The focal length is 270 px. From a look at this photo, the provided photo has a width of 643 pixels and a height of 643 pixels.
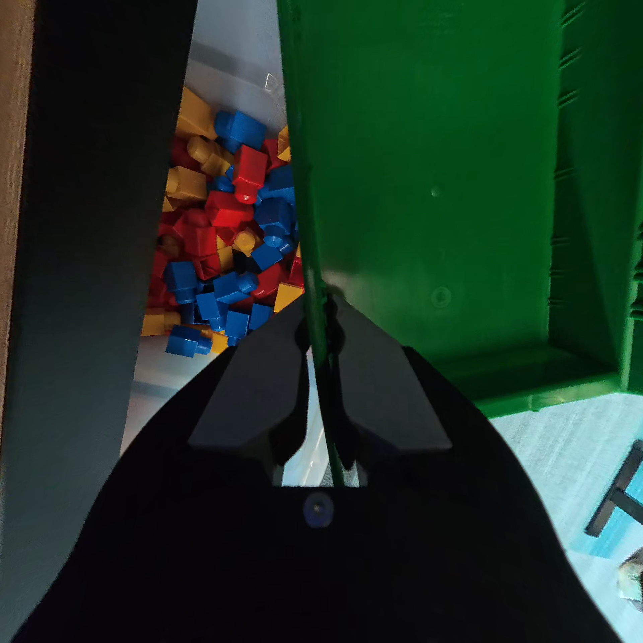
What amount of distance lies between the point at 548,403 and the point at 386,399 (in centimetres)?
16.4

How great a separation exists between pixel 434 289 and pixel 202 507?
180 mm

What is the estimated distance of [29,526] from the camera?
0.288 ft

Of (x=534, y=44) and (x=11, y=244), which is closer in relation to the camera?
(x=11, y=244)

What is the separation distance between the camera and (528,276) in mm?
197

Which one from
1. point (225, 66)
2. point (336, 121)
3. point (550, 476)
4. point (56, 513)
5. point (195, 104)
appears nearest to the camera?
point (56, 513)

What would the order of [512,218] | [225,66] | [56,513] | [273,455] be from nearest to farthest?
1. [273,455]
2. [56,513]
3. [512,218]
4. [225,66]

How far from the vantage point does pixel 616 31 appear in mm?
146

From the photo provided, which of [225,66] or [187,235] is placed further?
[187,235]

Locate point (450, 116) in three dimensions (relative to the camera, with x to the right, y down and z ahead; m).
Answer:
(0.078, -0.125, 0.164)

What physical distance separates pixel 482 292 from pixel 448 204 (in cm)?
6.6

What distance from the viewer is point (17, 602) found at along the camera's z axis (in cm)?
9.2

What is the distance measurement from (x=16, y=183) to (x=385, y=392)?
101 millimetres

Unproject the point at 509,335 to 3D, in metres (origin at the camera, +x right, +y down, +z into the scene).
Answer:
(0.142, 0.011, 0.204)

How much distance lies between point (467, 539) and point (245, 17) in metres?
0.342

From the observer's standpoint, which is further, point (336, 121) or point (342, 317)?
point (336, 121)

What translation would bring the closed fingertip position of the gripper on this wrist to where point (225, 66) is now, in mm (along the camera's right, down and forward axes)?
(-94, -237, 115)

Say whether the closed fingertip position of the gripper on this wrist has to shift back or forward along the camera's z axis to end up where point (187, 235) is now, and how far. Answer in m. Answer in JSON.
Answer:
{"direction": "forward", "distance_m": 0.217}

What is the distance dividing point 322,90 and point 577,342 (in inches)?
9.31

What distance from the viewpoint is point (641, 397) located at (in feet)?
4.638

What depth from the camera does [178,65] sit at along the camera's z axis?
97 millimetres

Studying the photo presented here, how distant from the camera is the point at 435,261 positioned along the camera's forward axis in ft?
0.602

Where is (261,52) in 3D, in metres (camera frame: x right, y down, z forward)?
(-0.054, -0.244, 0.244)

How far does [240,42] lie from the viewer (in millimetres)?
240

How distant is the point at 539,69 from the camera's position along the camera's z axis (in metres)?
0.166

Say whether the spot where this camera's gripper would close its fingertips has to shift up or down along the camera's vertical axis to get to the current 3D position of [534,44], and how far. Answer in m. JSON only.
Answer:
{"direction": "up", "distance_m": 0.152}

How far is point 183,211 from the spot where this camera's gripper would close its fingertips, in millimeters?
322
